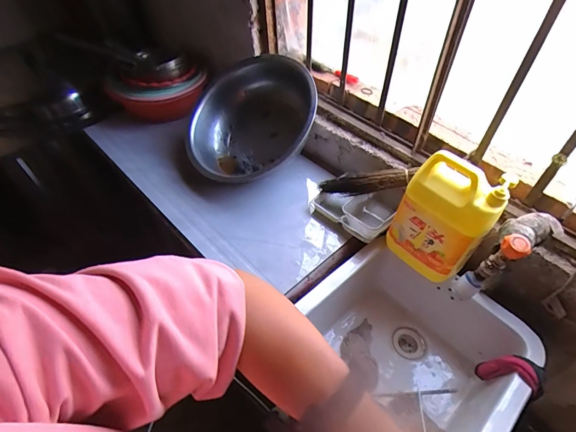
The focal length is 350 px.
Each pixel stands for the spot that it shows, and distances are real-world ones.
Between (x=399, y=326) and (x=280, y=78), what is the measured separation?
2.675 ft

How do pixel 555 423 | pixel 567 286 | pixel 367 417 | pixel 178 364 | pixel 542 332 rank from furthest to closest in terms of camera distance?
pixel 555 423 → pixel 542 332 → pixel 567 286 → pixel 367 417 → pixel 178 364

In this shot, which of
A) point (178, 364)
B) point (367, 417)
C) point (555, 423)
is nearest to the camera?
point (178, 364)

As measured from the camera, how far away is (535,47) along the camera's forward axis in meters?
0.628

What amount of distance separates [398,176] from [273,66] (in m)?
0.515

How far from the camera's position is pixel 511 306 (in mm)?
872

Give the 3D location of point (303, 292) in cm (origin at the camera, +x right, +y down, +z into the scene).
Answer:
(3.8, 18.4, 84.5)

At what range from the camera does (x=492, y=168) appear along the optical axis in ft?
2.723

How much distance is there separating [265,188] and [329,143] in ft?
0.787

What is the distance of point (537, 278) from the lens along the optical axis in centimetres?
78.1

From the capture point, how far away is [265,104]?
1.119 metres

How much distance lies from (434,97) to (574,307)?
1.780ft

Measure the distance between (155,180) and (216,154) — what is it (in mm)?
223

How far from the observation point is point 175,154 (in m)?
1.169

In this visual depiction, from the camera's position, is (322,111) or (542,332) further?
(322,111)

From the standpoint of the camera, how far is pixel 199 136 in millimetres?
1125

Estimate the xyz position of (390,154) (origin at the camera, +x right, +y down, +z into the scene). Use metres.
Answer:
(0.276, -0.166, 0.946)

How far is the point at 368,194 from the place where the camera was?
0.960 metres

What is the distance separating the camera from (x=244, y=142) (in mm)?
1167

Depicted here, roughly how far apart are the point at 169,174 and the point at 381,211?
2.256 ft

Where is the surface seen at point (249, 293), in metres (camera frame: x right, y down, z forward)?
(-0.034, 0.069, 0.315)

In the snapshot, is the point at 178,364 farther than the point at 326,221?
No
